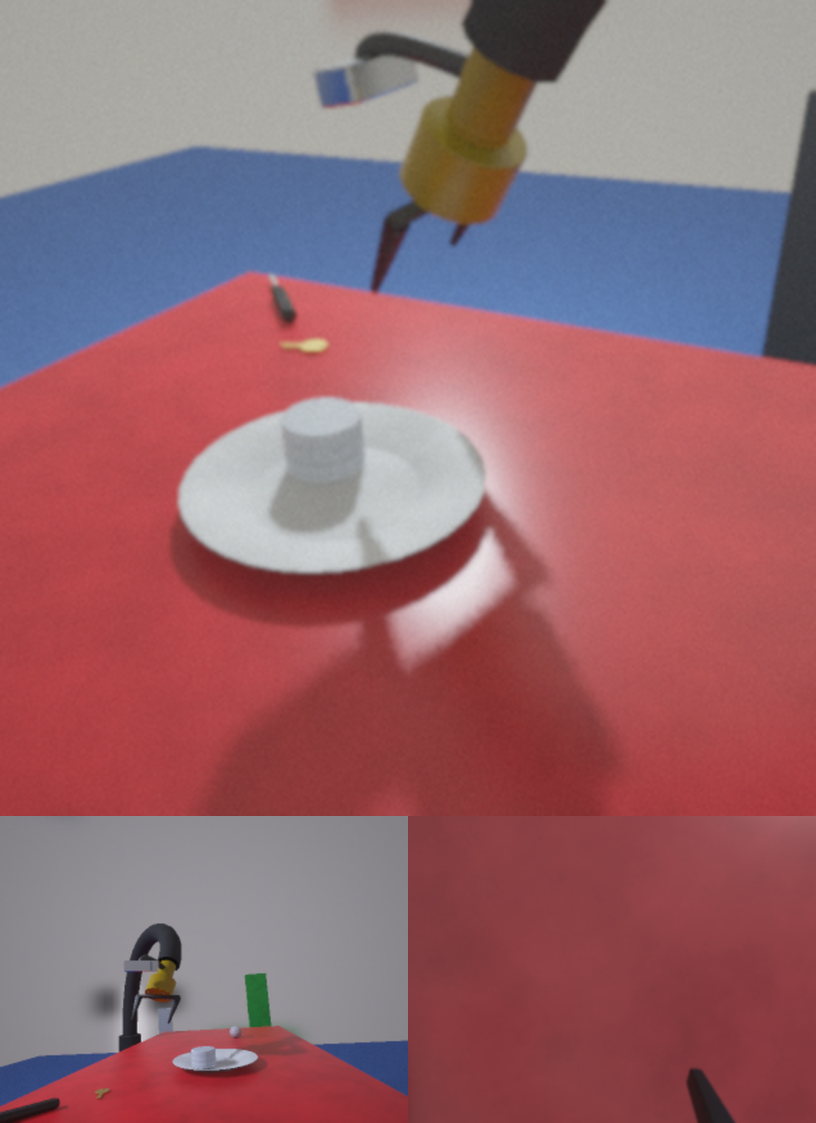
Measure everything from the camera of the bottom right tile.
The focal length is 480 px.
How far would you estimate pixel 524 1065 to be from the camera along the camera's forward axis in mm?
204

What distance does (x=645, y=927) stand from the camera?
21.3cm

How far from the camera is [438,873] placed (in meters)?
0.191

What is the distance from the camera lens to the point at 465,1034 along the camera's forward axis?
19.7 centimetres

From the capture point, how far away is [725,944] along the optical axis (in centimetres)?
22.1

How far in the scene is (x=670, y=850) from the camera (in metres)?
0.213
